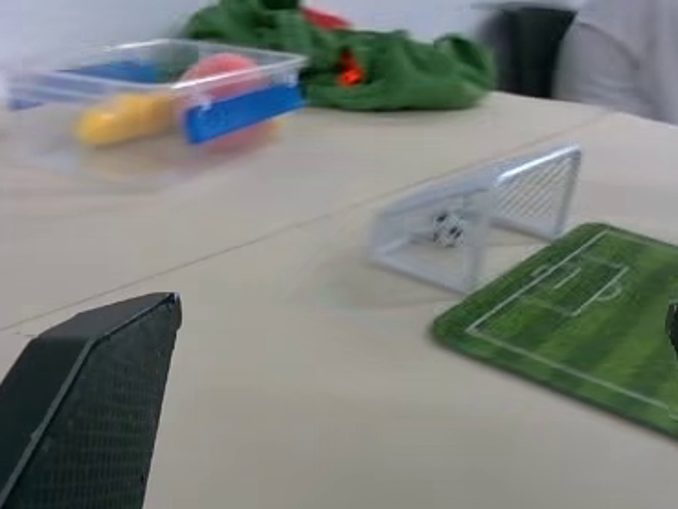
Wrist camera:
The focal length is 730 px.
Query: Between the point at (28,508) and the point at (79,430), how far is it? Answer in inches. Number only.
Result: 0.4
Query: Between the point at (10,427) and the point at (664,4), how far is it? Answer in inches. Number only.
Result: 50.0
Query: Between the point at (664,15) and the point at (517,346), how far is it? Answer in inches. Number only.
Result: 41.1
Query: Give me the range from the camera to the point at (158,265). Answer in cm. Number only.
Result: 35.7
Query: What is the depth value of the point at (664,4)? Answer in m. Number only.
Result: 1.134
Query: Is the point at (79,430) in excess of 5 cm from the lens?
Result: Yes
